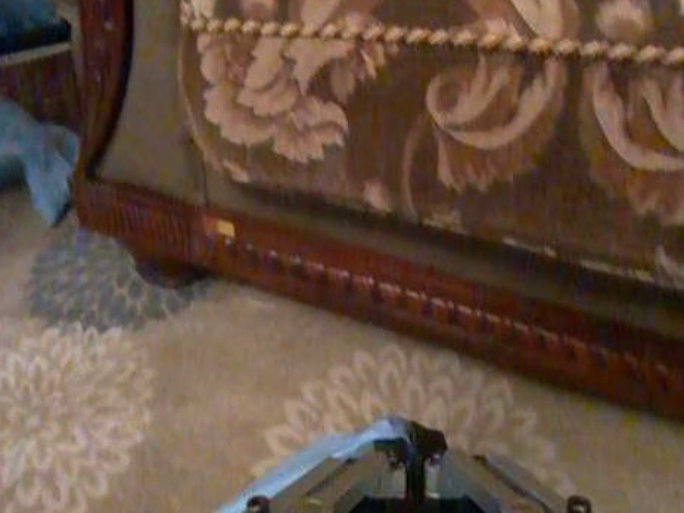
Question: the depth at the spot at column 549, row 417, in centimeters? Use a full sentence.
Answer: In this image, the depth of the spot at column 549, row 417 is roughly 68.0 centimeters.

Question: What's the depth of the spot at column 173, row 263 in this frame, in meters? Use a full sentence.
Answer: The spot at column 173, row 263 appears at a camera distance of 0.918 meters.

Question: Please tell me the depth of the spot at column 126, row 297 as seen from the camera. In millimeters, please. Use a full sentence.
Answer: The spot at column 126, row 297 lies at roughly 906 millimeters from the camera.

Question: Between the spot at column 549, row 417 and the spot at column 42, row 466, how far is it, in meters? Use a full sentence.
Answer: The direct distance between the spot at column 42, row 466 and the spot at column 549, row 417 works out to 0.712 meters.

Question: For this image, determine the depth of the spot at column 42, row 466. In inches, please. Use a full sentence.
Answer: The camera is separated from the spot at column 42, row 466 by 26.2 inches.

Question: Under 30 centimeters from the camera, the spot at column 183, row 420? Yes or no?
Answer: no

